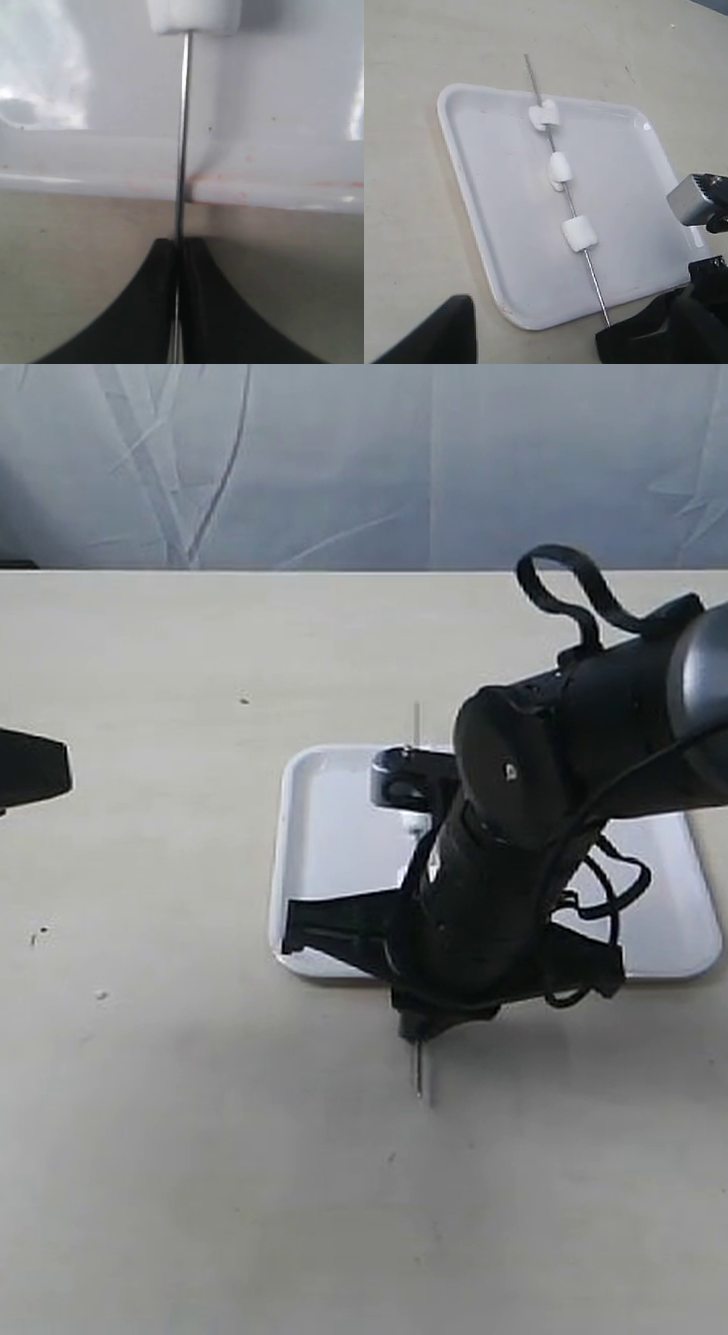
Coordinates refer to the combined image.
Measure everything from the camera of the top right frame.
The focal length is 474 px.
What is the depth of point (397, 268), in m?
0.279
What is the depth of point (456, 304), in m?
0.108
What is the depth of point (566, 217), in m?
0.384
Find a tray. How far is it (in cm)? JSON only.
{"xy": [502, 186], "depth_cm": 35.5}
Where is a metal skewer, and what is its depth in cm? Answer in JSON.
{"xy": [594, 277], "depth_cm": 37.1}
